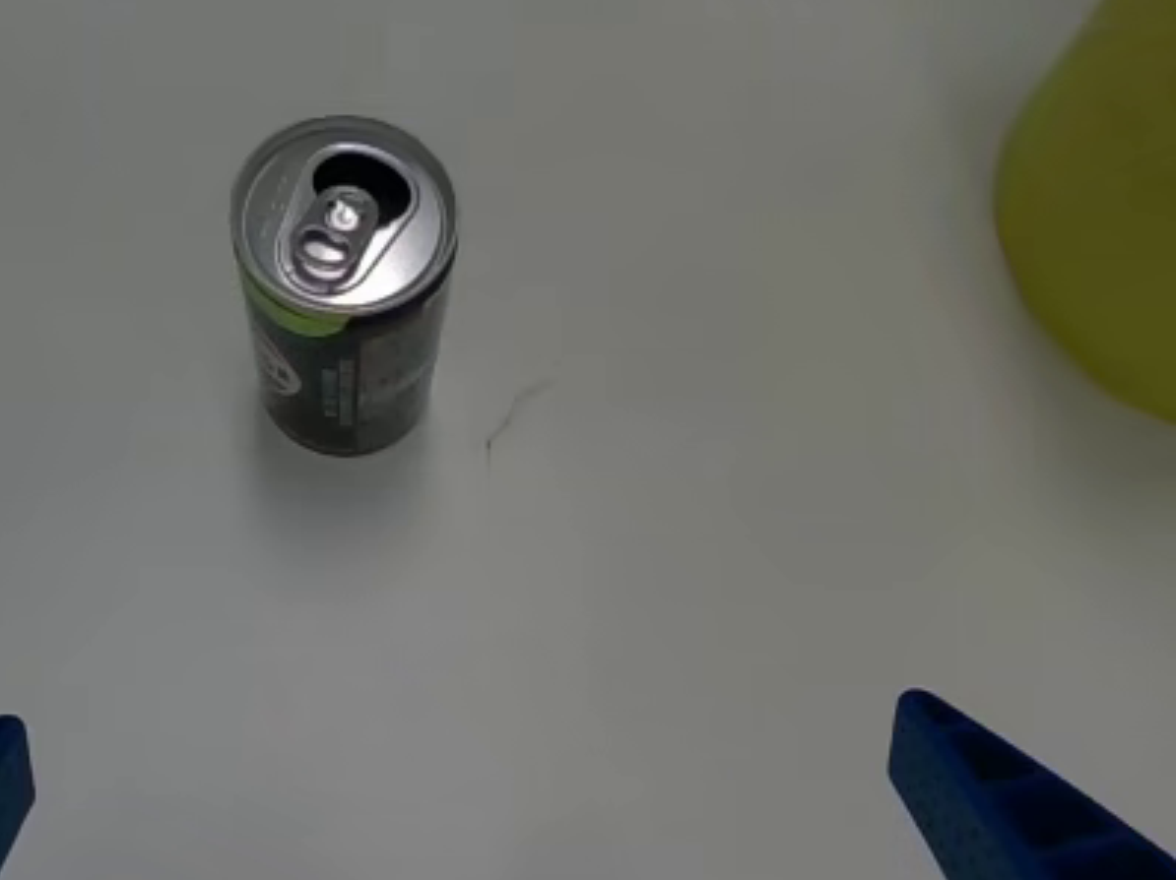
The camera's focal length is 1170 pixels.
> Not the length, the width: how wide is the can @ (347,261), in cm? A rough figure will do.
5 cm
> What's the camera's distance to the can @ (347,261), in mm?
255 mm
